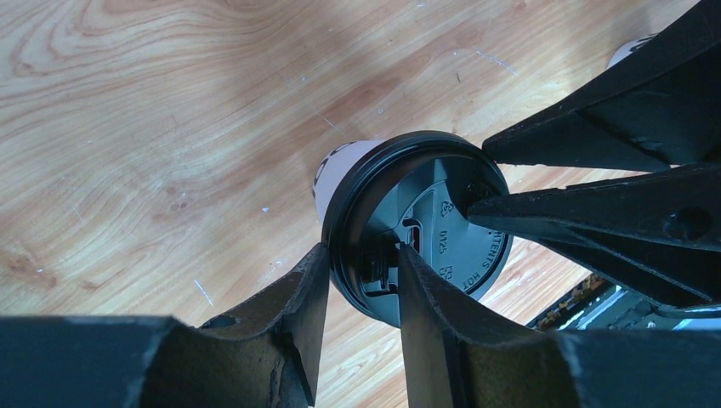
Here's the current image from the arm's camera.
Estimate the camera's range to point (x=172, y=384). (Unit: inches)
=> 1.3
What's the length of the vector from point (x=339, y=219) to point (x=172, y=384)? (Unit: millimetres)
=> 110
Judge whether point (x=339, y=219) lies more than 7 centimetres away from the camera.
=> yes
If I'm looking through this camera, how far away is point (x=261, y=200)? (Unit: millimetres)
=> 247
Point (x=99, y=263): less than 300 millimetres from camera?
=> yes
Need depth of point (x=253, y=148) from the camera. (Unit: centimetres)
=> 23.7
